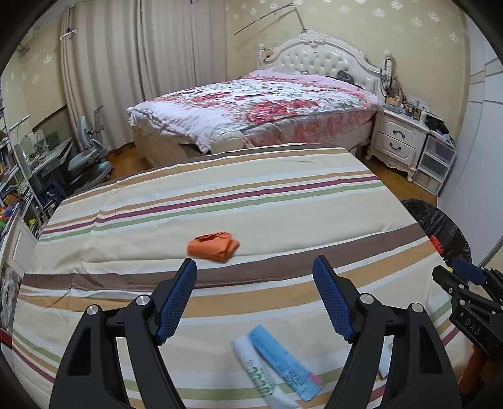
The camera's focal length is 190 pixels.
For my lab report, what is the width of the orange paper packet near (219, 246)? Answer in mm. 32 mm.
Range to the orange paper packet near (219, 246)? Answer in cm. 21.3 cm.
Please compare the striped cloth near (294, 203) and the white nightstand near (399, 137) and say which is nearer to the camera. The striped cloth.
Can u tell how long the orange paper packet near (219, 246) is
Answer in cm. 5.5 cm.
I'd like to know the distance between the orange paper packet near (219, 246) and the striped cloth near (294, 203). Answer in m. 0.127 m.
